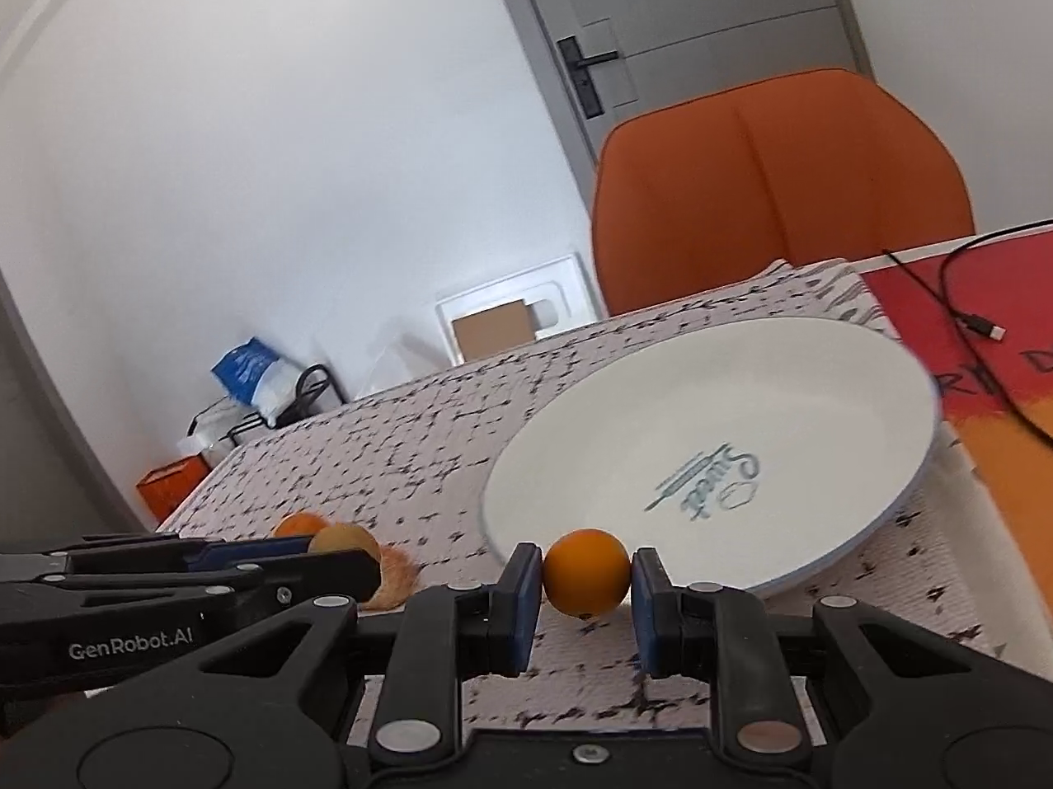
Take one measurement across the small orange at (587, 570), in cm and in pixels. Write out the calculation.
Physical size ≈ 2.0 cm
Edge pixels: (587, 529), (587, 617)
Size in the image = 617 − 529 = 88 px
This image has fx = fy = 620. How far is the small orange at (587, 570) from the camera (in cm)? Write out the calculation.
Distance = focal length × physical size / size in the image = 620 × 2.0 / 88 = 14.1 cm
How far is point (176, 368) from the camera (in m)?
2.053
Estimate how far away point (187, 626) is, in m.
0.114
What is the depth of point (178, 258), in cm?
182.9
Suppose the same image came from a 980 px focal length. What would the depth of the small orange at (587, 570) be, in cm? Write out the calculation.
Distance = focal length × physical size / size in the image = 980 × 2.0 / 88 = 22.3 cm
